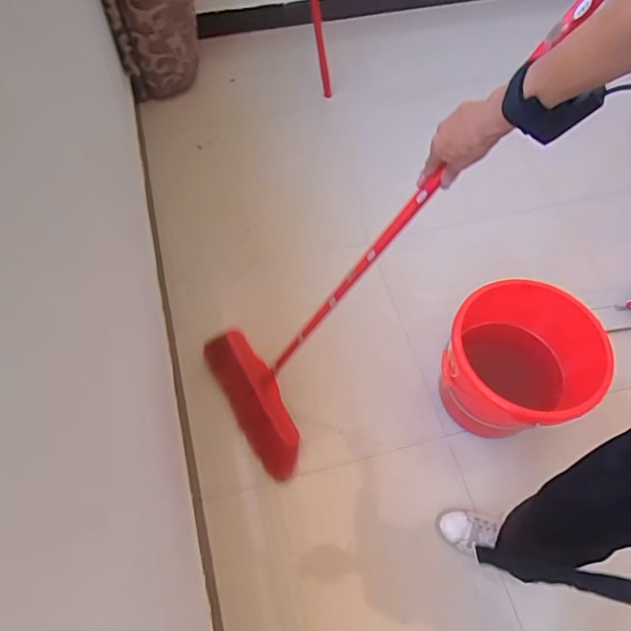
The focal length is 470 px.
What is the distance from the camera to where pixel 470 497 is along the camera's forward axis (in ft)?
3.370

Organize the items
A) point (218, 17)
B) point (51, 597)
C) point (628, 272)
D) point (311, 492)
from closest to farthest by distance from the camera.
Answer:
point (51, 597) → point (628, 272) → point (218, 17) → point (311, 492)

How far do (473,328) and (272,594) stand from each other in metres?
1.335

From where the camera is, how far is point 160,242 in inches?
52.20

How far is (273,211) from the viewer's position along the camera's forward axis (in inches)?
56.17

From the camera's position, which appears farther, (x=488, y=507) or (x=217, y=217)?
(x=217, y=217)

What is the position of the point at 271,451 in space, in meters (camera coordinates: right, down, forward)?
(-0.097, 0.297, 1.010)

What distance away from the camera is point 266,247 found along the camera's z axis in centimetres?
136.6

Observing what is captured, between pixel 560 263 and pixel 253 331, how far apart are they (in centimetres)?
94.8

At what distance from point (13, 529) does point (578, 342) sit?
1.064 m

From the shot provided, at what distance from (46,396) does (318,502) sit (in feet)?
4.504

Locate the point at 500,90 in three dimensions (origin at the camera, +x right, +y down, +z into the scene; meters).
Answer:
(0.185, -0.224, 0.493)

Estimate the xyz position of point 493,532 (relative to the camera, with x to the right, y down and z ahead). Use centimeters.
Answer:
(35.4, 43.3, 91.6)

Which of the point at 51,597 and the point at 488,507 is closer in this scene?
the point at 51,597

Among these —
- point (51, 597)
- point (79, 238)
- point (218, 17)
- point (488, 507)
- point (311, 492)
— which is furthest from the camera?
point (311, 492)

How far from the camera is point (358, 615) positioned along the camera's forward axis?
5.674 feet

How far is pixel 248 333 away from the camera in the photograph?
4.564 ft

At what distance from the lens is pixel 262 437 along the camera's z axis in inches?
39.60

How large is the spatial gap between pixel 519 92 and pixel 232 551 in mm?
1780

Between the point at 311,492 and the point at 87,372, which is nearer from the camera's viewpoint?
the point at 87,372

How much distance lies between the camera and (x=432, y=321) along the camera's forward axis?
4.117 feet

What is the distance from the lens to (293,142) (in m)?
1.573

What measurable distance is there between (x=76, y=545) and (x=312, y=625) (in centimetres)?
124.2
